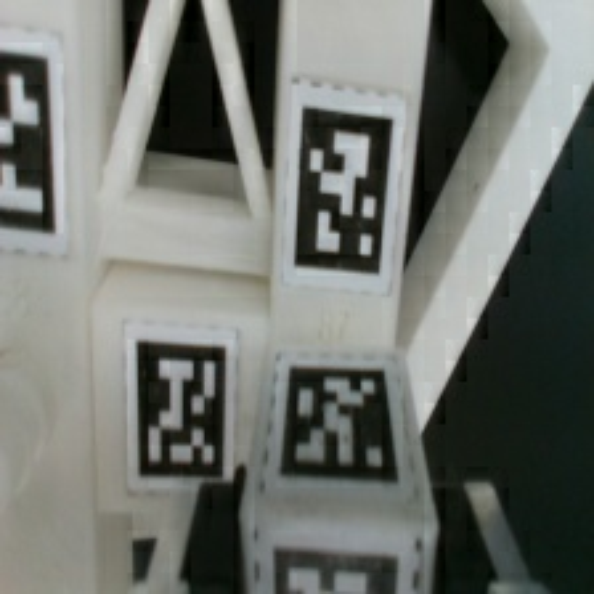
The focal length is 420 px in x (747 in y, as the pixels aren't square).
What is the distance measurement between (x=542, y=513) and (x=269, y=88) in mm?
186

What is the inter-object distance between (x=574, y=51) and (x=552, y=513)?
13.8cm

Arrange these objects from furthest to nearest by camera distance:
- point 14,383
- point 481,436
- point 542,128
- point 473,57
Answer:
point 481,436, point 473,57, point 542,128, point 14,383

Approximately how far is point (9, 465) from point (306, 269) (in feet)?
0.24

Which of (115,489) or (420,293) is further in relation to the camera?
(420,293)

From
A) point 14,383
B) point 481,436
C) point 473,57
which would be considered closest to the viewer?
point 14,383

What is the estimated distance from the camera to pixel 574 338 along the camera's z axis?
0.21 metres

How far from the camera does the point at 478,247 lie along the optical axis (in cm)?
16.6

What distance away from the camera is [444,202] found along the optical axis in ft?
0.60

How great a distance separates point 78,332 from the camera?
103 millimetres

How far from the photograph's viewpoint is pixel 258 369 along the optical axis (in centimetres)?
10.5

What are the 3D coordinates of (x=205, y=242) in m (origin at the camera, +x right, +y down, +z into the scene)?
(-0.025, -0.007, 0.108)

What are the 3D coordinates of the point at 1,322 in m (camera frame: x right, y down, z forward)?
(-0.072, 0.004, 0.101)

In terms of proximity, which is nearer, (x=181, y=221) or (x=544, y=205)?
(x=181, y=221)

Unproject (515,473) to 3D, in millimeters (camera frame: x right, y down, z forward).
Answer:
(110, 52, 216)

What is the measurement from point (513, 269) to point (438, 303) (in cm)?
5.4

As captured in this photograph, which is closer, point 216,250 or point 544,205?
point 216,250

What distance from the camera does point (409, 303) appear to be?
0.18m

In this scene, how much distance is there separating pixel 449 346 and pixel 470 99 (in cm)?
6.2

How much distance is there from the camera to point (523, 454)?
0.705 feet

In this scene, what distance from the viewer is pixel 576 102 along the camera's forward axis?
0.16 m

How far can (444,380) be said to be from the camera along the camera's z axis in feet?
0.57

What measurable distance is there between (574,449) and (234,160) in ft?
0.62
